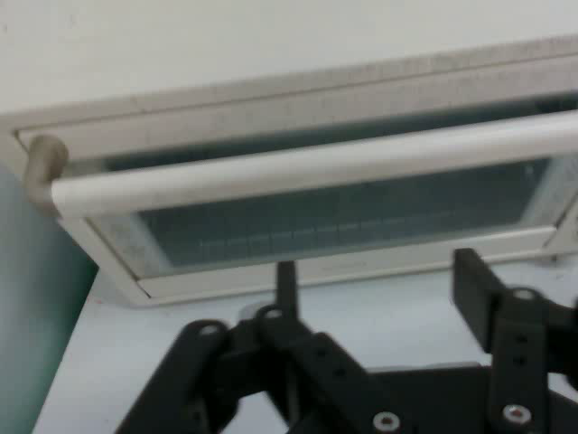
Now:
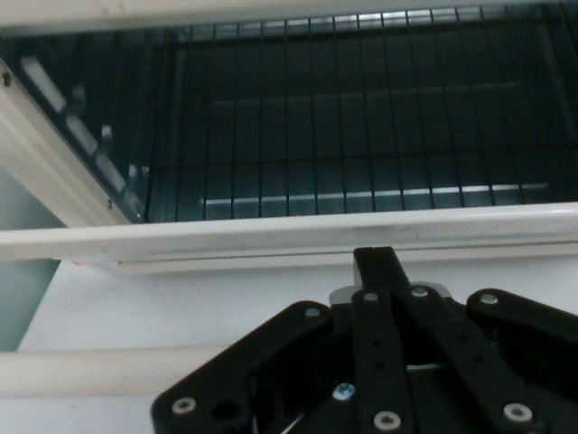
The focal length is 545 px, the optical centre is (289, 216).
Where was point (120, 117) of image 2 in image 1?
hidden
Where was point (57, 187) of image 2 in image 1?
[94, 246]
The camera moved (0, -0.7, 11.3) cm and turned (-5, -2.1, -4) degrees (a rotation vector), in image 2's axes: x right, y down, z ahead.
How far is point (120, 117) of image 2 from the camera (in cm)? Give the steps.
Match in image 1: hidden, so can't triangulate
Estimated depth: about 40.1 cm
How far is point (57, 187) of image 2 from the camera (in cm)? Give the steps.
Match in image 1: (94, 246)
Lens distortion: small
Corrected for the turn = (94, 246) rotated by (5, 2.1, 4) degrees = (116, 186)
Disparity in x = 116 - 57 = 59 px
Pixels from centre = 116 - 289 = -173 px
Depth = (focal length * move right - pixels from centre * move ahead) / disparity = (545 * 0 - (-173) * 11.3) / 59 = (0 - (-1954.9)) / 59 = 1954.9 / 59 = 33.1 cm
